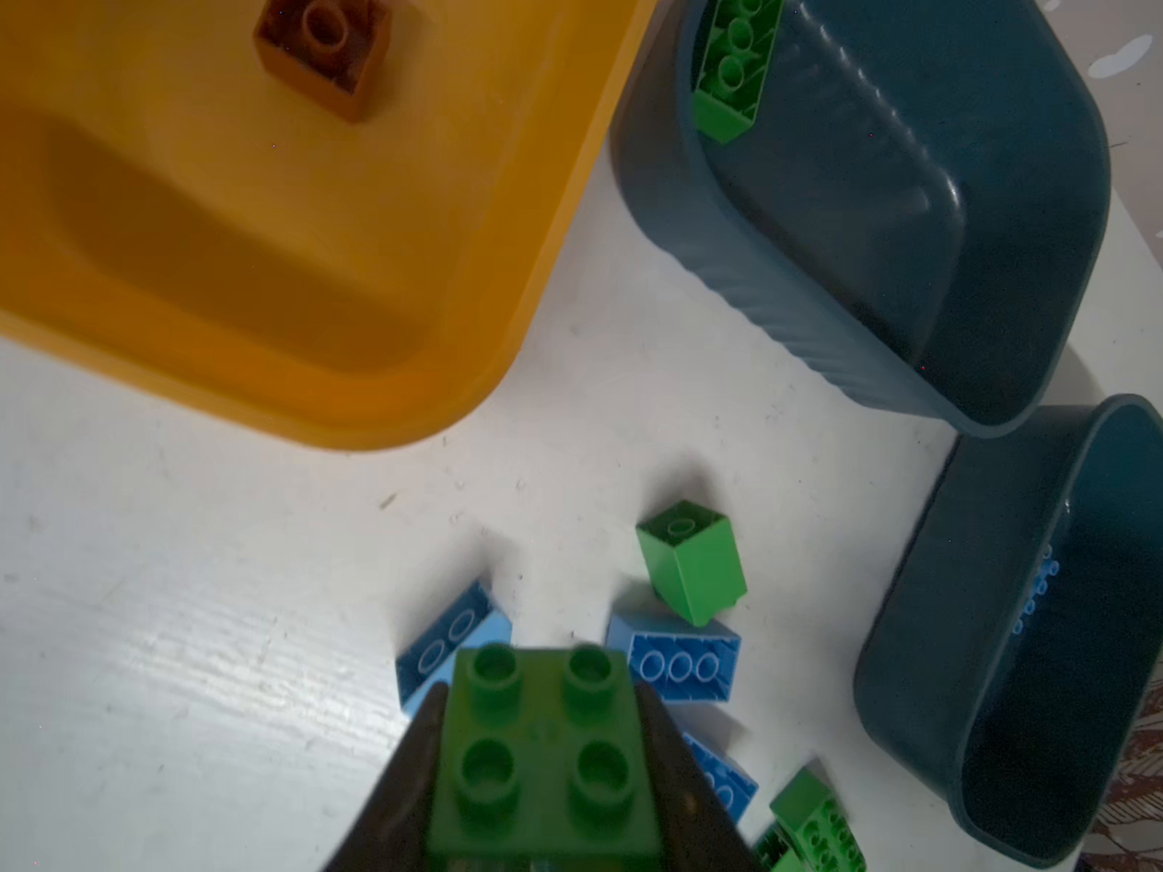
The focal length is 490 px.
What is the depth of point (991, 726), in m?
0.34
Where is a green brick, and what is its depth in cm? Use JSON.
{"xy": [810, 812], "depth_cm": 27.9}
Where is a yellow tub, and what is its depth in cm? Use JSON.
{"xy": [296, 267], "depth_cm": 17.8}
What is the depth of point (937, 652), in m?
0.27
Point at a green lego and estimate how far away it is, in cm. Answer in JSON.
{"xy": [688, 537], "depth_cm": 22.6}
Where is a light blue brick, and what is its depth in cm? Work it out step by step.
Pixel: (470, 625)
Endpoints: (397, 684), (498, 606)
Apparent span = sqrt((498 - 397)^2 + (684 - 606)^2) = 128 px
Physical span ≈ 5.1 cm
Depth = focal length * physical span / apparent span = 490 * 5.1 / 128 = 19.5 cm
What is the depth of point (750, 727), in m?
0.28
